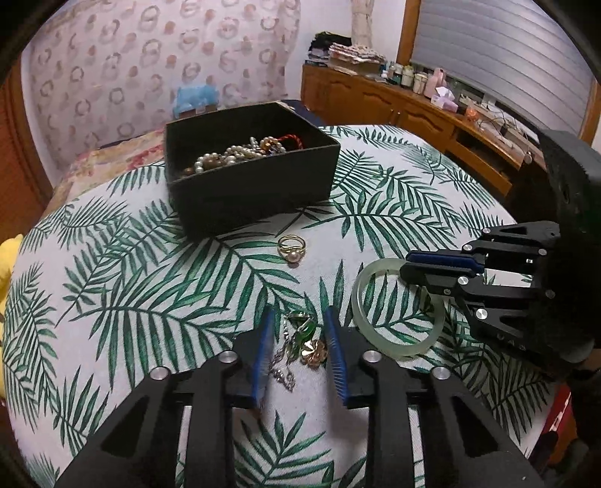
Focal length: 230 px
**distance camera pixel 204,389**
5.8 cm

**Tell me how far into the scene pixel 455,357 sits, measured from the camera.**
12.4 cm

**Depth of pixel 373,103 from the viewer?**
123.8 cm

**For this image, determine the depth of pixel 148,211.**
18.1 cm

